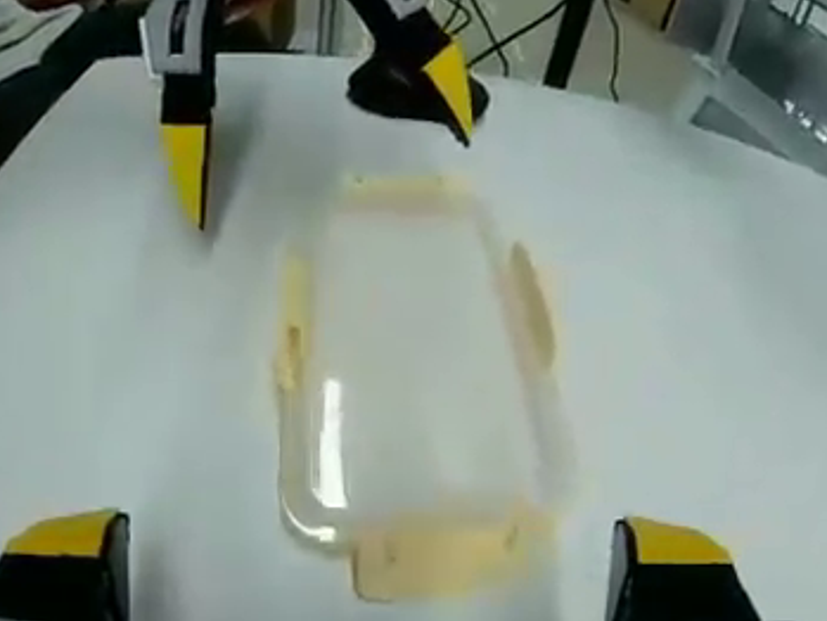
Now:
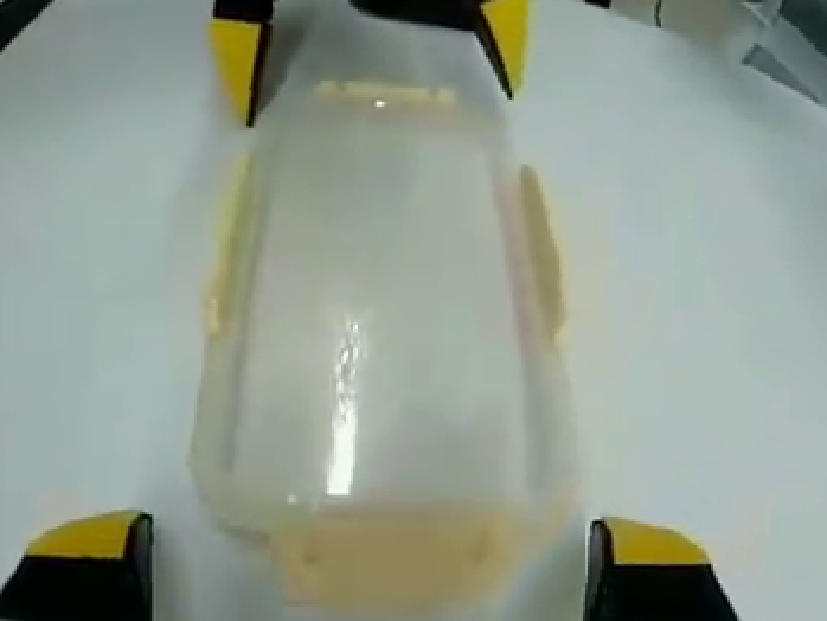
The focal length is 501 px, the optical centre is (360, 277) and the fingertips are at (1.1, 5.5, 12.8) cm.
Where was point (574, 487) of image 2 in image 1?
[580, 491]
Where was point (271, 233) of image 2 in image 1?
[319, 309]
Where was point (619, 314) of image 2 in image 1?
[598, 349]
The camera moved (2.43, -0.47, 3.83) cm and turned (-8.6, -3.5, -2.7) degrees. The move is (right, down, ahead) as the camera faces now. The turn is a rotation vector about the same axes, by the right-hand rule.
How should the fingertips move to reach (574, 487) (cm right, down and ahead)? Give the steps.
Match in image 1: (580, 491)
Lens distortion: too large to triangulate
Depth by eye ≈ 13.4 cm
Right of the camera ≈ 6.6 cm
Down from the camera ≈ 6.4 cm
From the fingertips = (right, down, depth) - fingertips = (6.6, 6.4, 13.4) - (1.1, 5.5, 12.8) = (5.5, 0.9, 0.6) cm
Is that point where the fingertips would close? no
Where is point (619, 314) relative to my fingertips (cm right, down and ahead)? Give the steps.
Match in image 1: (598, 349)
Lens distortion: too large to triangulate
Depth by eye ≈ 17.0 cm
Right of the camera ≈ 9.8 cm
Down from the camera ≈ 1.4 cm
From the fingertips = (right, down, depth) - fingertips = (9.8, 1.4, 17.0) - (1.1, 5.5, 12.8) = (8.7, -4.1, 4.2) cm
Is that point where the fingertips would close? no
